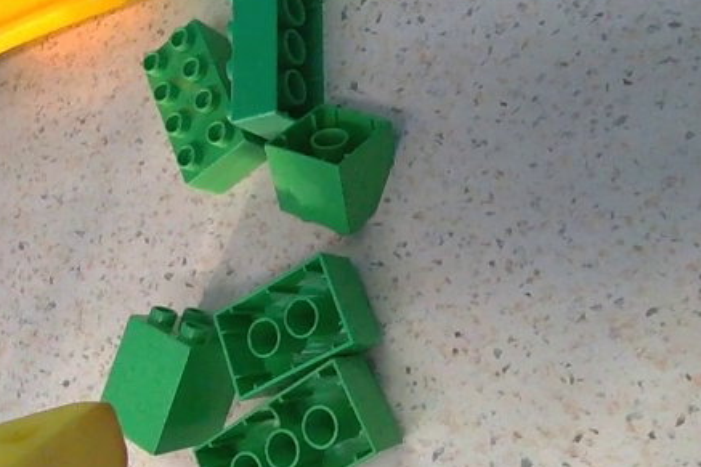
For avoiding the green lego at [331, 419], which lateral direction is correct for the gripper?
Right.
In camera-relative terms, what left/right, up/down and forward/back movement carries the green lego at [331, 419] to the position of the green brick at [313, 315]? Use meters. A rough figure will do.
Left 0.01 m / up 0.03 m / forward 0.01 m.
